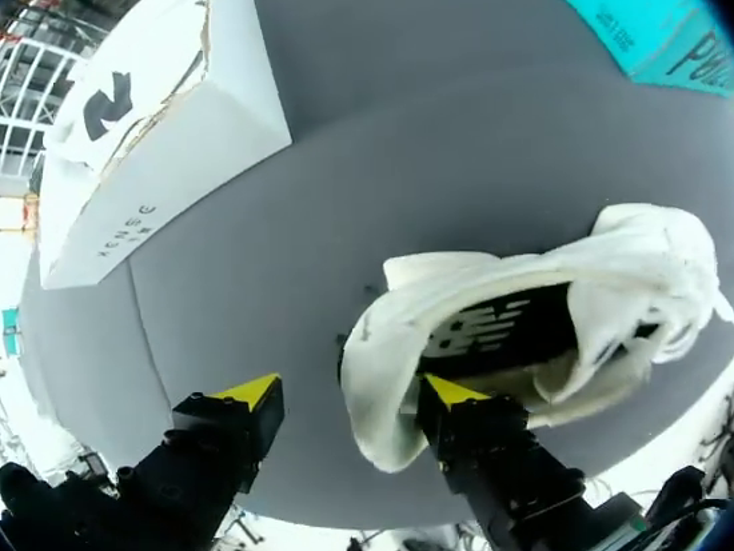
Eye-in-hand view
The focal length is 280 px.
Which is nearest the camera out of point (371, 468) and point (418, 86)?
point (418, 86)

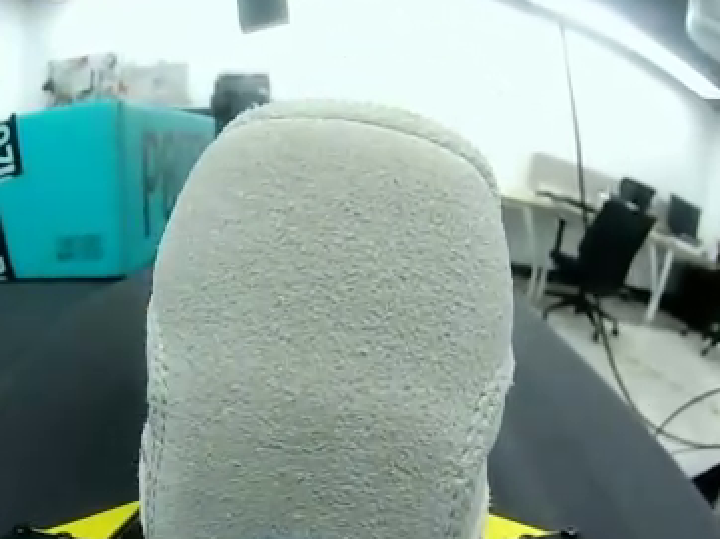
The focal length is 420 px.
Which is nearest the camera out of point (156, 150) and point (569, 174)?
point (156, 150)

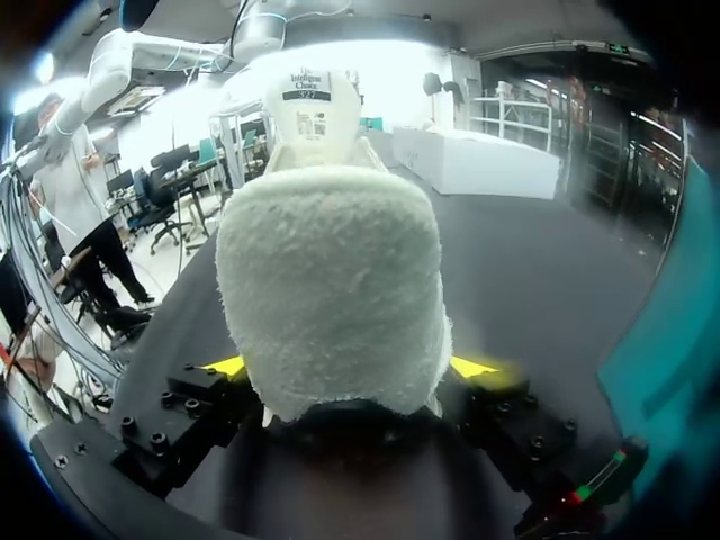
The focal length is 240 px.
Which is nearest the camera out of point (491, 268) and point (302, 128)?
point (302, 128)

